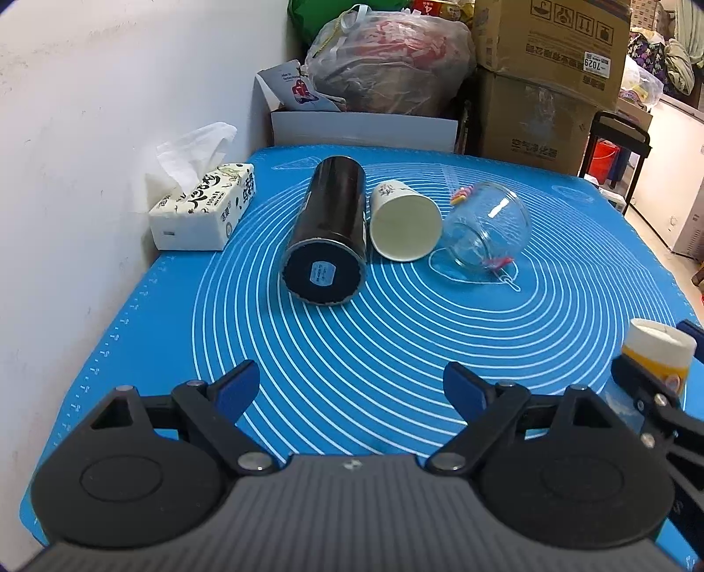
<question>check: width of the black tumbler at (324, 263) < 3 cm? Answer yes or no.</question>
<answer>No.</answer>
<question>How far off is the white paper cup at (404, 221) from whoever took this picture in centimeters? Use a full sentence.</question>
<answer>In this image, the depth of the white paper cup at (404, 221) is roughly 29.7 cm.</answer>
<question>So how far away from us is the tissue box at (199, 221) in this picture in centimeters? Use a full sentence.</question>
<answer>The estimated depth of the tissue box at (199, 221) from the camera is 30.6 cm.</answer>
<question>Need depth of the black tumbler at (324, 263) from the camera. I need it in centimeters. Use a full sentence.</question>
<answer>In camera coordinates, the black tumbler at (324, 263) has a depth of 24.8 cm.</answer>
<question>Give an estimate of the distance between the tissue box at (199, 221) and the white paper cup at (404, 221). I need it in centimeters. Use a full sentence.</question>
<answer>The segment joining the tissue box at (199, 221) and the white paper cup at (404, 221) has a length of 20.5 cm.</answer>
